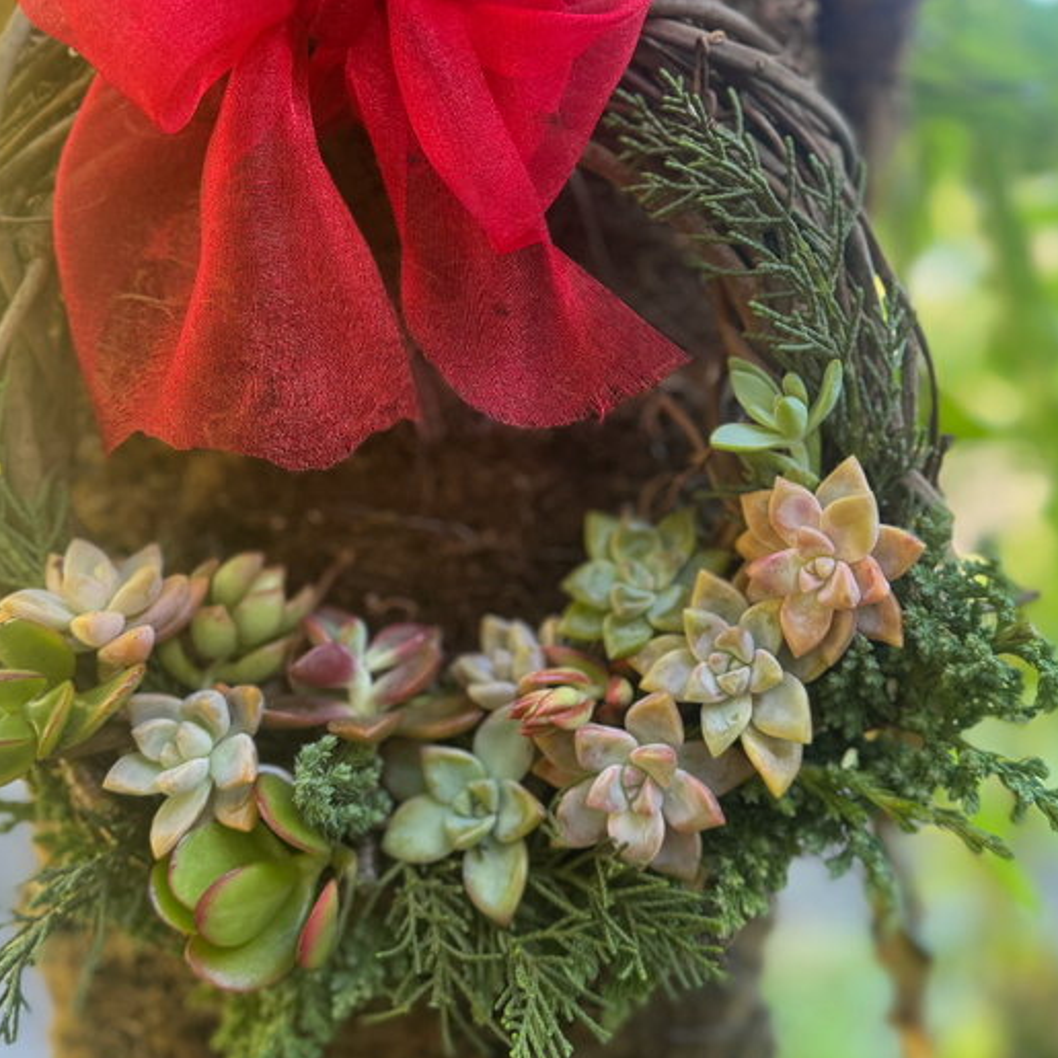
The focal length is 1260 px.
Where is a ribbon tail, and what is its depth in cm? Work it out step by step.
Pixel: (224, 276)
Edge pixels: (101, 83), (311, 465)
Apparent size = √((311 − 101)² + (465 − 83)²) = 436 px
Real size ≈ 11.5 cm
Distance from the camera = focal length × real size ÷ apparent size = 1260 × 11.5 ÷ 436 = 33.2 cm
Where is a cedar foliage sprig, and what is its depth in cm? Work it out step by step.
Pixel: (787, 263)
Edge pixels: (664, 74), (923, 452)
Apparent size = √((923 − 664)² + (452 − 74)²) = 458 px
Real size ≈ 12.8 cm
Distance from the camera = focal length × real size ÷ apparent size = 1260 × 12.8 ÷ 458 = 35.2 cm
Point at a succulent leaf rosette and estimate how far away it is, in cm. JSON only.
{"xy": [7, 711], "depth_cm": 34.3}
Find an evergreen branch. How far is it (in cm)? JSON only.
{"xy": [3, 974], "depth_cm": 33.7}
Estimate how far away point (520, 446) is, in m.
0.448
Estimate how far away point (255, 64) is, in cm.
33.4
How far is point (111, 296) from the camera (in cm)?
36.2
